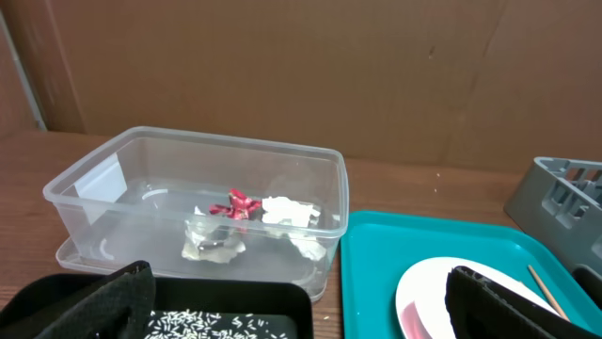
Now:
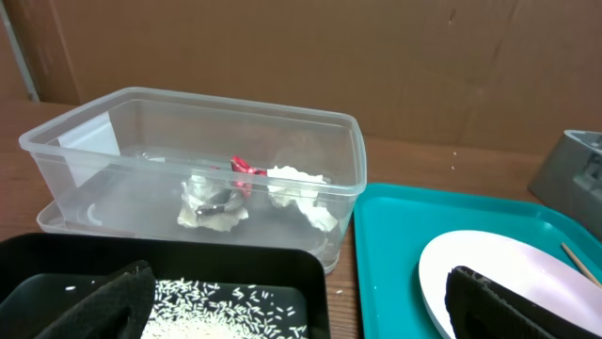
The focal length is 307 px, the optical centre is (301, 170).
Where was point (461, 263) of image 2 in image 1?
[435, 288]
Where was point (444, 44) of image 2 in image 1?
[425, 76]
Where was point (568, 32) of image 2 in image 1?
[538, 65]
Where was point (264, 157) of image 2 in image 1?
[259, 186]
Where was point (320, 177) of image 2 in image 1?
[310, 206]
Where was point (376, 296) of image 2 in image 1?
[359, 321]
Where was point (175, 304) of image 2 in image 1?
[182, 334]
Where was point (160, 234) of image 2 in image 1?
[166, 268]
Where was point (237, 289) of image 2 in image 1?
[236, 318]
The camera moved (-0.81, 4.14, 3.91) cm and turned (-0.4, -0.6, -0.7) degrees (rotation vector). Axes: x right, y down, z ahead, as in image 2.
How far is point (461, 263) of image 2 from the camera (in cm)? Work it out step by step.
In image 1: (435, 288)
Lens distortion: small
Without the rotation = (435, 288) rotated by (0.4, 0.6, 0.7) degrees = (437, 288)
Disparity in y = 288 - 263 = 25 px
Pixels from centre = 288 - 170 = 118 px
Depth = (focal length * move down - pixels from centre * move ahead) / disparity = (307 * 4.14 - 118 * 3.91) / 25 = (1270.98 - 461.38) / 25 = 809.6 / 25 = 32.4 cm
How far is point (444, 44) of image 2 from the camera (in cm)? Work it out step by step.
In image 1: (425, 76)
Lens distortion: small
Without the rotation = (425, 76) rotated by (0.4, 0.6, 0.7) degrees = (430, 75)
Disparity in y = 75 - 44 = 31 px
Pixels from centre = 75 - 170 = -95 px
Depth = (focal length * move down - pixels from centre * move ahead) / disparity = (307 * 4.14 - (-95) * 3.91) / 31 = (1270.98 - (-371.45)) / 31 = 1642.43 / 31 = 53.0 cm
